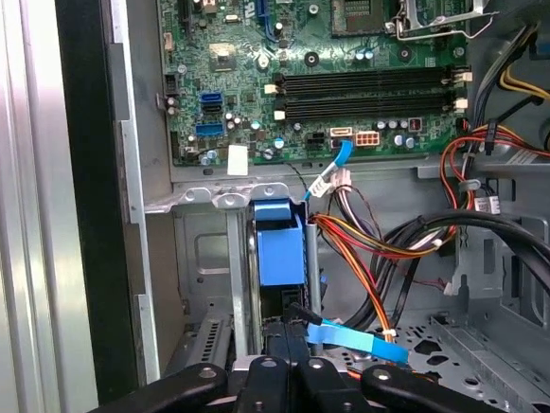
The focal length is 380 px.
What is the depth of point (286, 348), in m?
0.133
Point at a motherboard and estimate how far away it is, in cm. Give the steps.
Position in the image: (289, 63)
Edges: (165, 68), (466, 57)
Size in the image = √((466 − 165)² + (68 − 57)²) = 301 px
Actual size ≈ 24.9 cm
Depth = focal length × actual size ÷ size in the image = 380 × 24.9 ÷ 301 = 31.4 cm
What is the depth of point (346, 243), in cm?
27.5
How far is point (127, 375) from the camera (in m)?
0.167
